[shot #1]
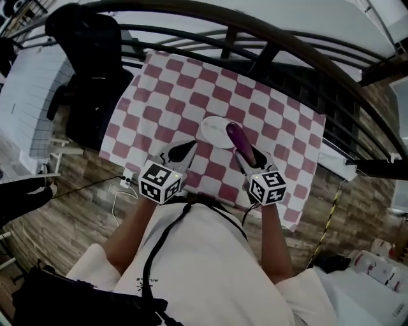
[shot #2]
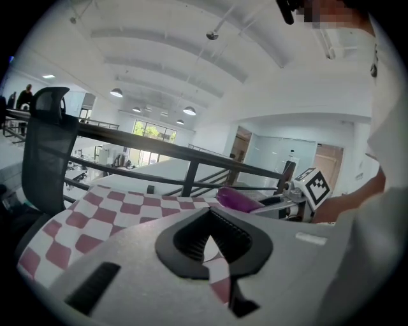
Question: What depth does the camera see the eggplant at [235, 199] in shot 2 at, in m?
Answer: 0.19 m

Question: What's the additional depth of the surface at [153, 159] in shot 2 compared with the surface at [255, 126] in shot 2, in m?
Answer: 1.85 m

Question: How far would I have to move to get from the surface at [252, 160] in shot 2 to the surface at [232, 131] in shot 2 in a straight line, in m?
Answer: 1.73 m

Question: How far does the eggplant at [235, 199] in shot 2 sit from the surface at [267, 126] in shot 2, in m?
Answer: 4.00 m

